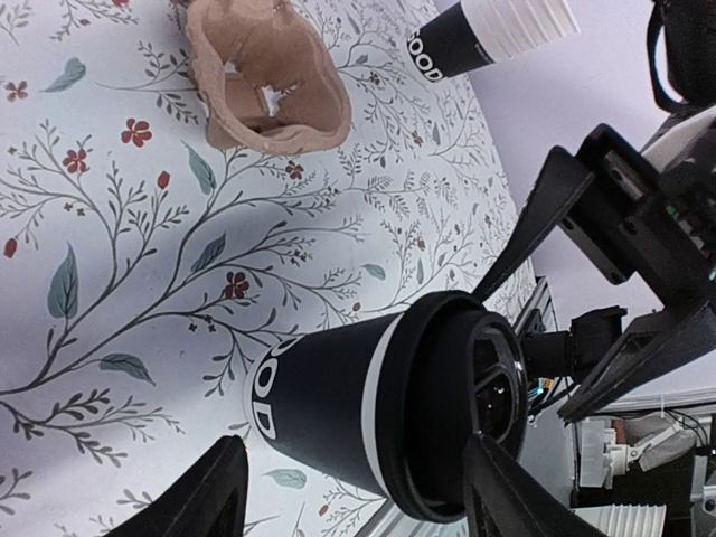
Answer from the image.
The gripper is lined up with the black cup located at (376, 402) once it moves 0.6 centimeters right and 0.4 centimeters up.
The forward distance from the fingertips along the approach axis to the black cup located at (376, 402) is 1.7 centimeters.
